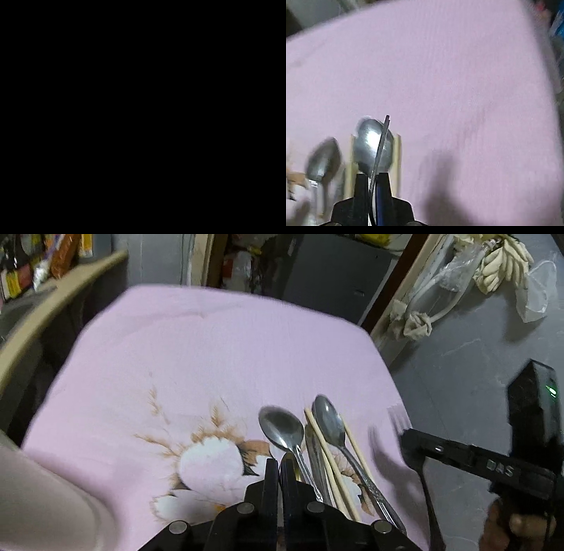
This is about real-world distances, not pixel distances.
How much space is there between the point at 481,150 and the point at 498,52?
9.7cm

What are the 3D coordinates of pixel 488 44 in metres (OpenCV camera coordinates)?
(0.065, -0.067, 0.227)

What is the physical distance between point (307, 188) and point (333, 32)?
0.789 feet

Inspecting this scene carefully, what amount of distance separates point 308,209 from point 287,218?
3.0cm

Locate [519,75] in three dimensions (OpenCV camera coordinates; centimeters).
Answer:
(8.4, -3.2, 19.7)

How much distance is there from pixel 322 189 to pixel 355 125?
0.230ft

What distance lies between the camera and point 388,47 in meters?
0.28

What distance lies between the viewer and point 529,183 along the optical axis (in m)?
0.15

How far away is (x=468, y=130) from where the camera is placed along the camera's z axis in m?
0.19

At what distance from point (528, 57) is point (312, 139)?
0.24 m

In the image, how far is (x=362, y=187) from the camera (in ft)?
0.34

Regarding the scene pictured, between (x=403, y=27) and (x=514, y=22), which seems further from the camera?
(x=403, y=27)

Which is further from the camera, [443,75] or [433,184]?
[443,75]

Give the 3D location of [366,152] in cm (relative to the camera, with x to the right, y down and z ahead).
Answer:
(-4.8, 3.3, 19.5)

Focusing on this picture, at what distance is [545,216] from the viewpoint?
0.439 feet

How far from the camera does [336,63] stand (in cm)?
29.1

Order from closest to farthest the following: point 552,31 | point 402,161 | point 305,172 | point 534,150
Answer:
point 534,150, point 402,161, point 305,172, point 552,31

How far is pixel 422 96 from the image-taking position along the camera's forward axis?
219 millimetres

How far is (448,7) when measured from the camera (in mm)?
277

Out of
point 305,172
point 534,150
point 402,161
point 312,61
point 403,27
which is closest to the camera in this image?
point 534,150

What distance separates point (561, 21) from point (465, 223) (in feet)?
3.37

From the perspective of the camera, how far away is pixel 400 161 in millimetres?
191

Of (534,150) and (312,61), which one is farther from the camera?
(312,61)
